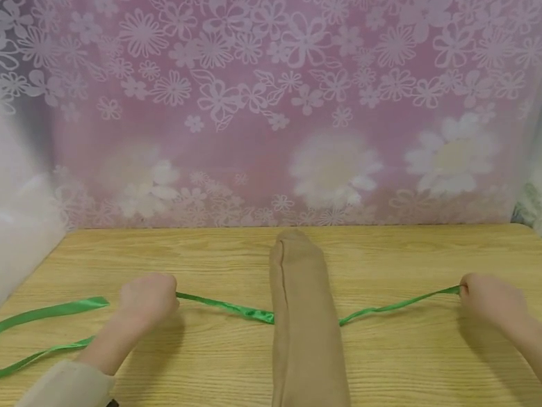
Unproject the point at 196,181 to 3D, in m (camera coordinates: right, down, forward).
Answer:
(-0.144, -0.048, 0.660)

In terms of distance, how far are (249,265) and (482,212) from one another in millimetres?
500

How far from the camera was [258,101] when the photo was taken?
0.561 m

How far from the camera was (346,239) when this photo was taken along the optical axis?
680 millimetres

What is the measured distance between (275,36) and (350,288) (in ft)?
1.546

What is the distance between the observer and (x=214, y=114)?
58.5cm

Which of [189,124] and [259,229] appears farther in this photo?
[259,229]

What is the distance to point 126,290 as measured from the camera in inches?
17.83

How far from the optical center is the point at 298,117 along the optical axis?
0.571 metres

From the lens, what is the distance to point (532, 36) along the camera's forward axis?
48.1 centimetres

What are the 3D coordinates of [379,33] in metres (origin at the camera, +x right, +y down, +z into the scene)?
(0.169, -0.293, 0.500)

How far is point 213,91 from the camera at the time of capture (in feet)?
1.855

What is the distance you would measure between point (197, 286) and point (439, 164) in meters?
0.505

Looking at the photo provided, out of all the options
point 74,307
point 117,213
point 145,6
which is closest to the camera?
point 145,6

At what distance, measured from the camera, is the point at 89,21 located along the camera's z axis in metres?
0.492

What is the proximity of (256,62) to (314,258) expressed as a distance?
0.369 m

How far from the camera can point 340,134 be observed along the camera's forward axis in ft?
1.947

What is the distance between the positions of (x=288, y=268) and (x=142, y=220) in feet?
1.170

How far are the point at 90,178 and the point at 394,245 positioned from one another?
0.615 meters

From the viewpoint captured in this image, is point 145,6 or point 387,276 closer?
point 145,6

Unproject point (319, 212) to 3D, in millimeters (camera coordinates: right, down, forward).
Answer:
(103, 21, 701)

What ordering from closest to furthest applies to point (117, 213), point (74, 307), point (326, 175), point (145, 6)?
point (145, 6), point (74, 307), point (326, 175), point (117, 213)

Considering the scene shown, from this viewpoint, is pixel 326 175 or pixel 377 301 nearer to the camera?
pixel 377 301
